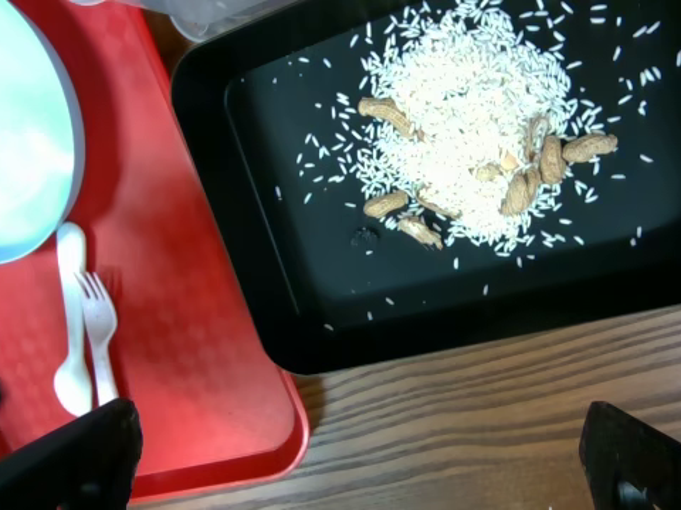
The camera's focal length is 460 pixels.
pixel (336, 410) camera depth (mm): 311
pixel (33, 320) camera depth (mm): 356
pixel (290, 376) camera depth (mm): 297
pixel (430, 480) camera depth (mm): 307
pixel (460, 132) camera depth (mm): 241
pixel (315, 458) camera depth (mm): 325
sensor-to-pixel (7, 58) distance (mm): 298
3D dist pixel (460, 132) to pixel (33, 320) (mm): 338
